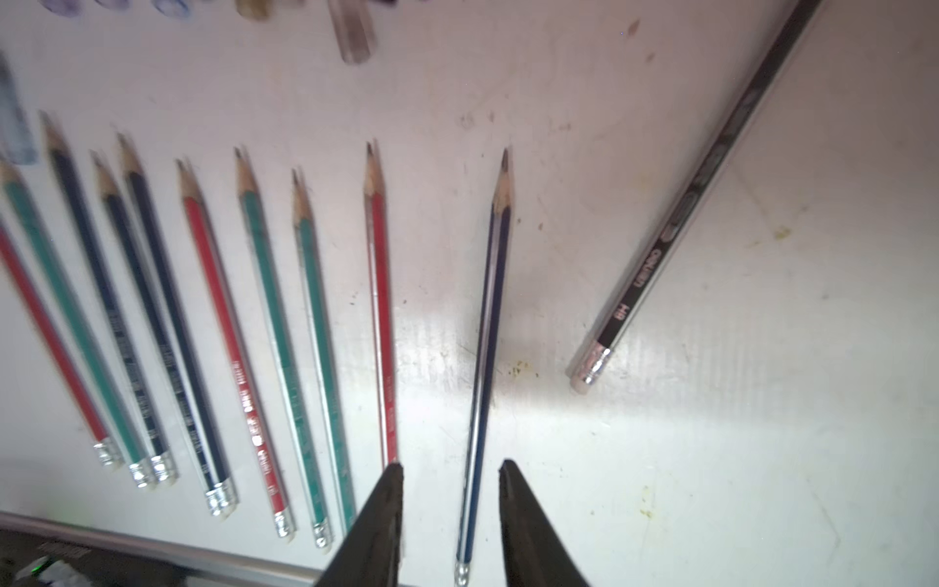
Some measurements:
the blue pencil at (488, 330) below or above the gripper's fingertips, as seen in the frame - Above
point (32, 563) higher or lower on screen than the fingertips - Lower
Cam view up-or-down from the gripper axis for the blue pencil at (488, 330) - Up
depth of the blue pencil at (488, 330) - 0.131 metres
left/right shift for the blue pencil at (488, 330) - 0.012 metres right
